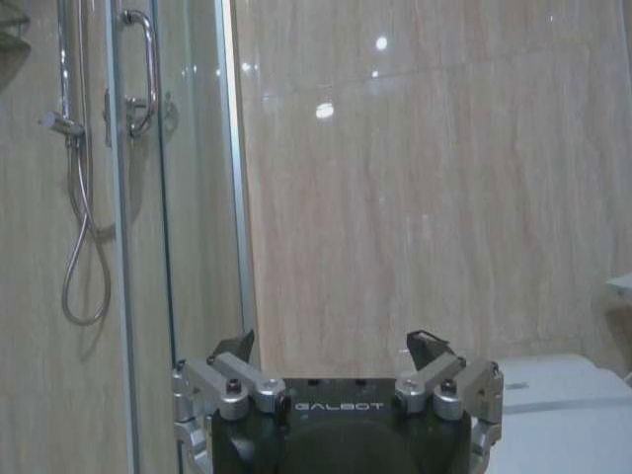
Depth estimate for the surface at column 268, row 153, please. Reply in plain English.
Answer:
Looks like 37.4 inches.
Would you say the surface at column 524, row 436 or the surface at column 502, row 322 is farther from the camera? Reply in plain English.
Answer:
The surface at column 502, row 322, it's more distant.
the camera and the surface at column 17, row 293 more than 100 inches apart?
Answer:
No.
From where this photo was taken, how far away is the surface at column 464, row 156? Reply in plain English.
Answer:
The surface at column 464, row 156 sits about 35.5 inches away.
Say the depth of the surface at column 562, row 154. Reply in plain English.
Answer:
About 34.5 inches from the camera.
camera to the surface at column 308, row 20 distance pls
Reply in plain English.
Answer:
It's roughly 37.7 inches from the lens.
